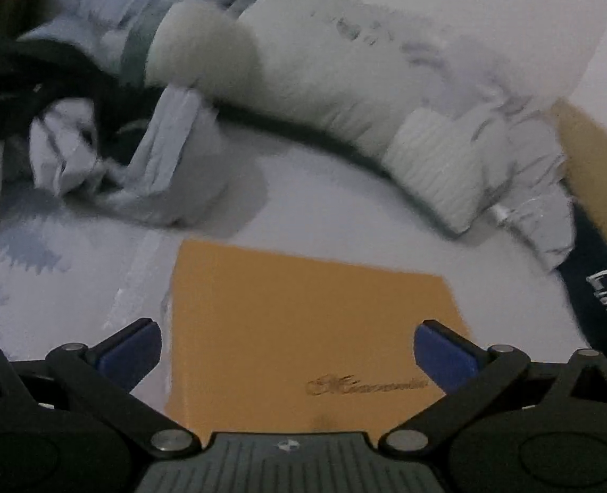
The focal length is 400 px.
The camera is separated from pixel column 599, row 300 by 78.1 cm.
From the lens, pixel column 119, row 98 is about 46.4 cm away.
Measured from the camera, pixel column 575, row 143 is 127.2 cm away.
